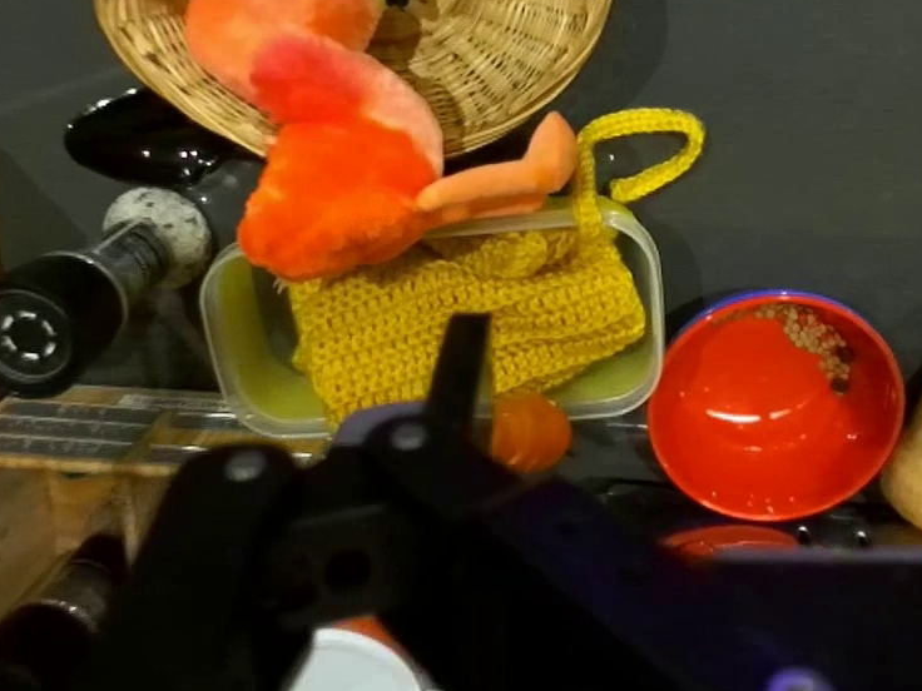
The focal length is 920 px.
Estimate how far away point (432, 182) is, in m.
0.417
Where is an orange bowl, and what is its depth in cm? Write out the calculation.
Position in the image: (769, 443)
Endpoints: (663, 367), (893, 446)
Size in the image = sqrt((893 - 663)^2 + (446 - 367)^2) = 243 px
Physical size ≈ 13.8 cm
Depth = focal length * physical size / size in the image = 920 * 13.8 / 243 = 52.2 cm
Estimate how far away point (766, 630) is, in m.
0.075
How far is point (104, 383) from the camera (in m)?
0.563
